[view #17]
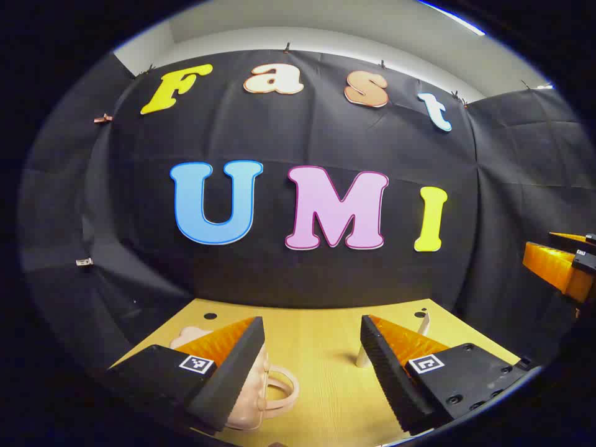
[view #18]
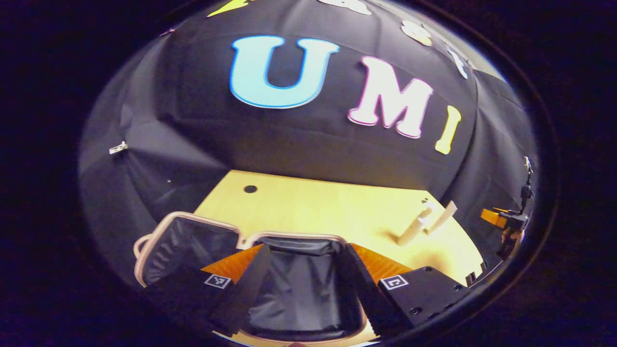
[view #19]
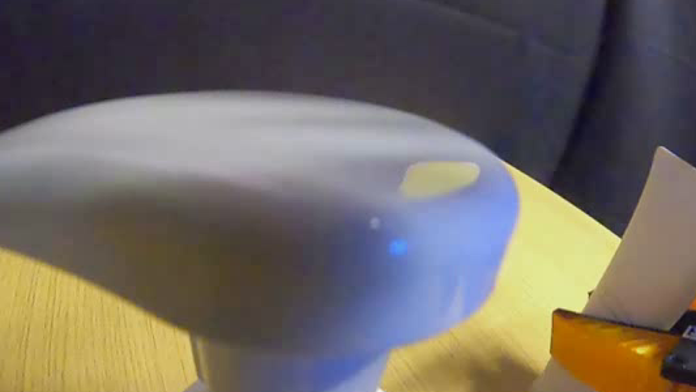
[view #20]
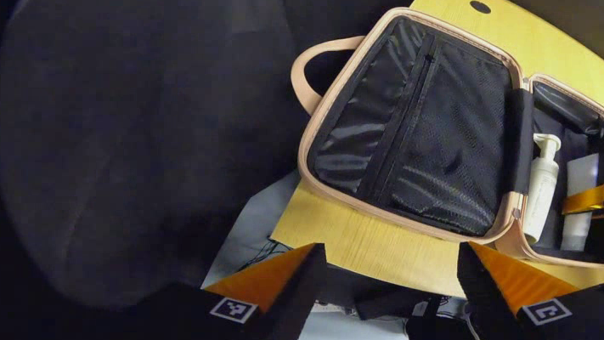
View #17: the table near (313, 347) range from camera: 0.506 m
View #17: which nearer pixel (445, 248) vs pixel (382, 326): pixel (382, 326)
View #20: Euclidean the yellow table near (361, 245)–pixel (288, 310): 0.225 m
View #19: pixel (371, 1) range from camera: 0.358 m
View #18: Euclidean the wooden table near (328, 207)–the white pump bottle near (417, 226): 0.337 m
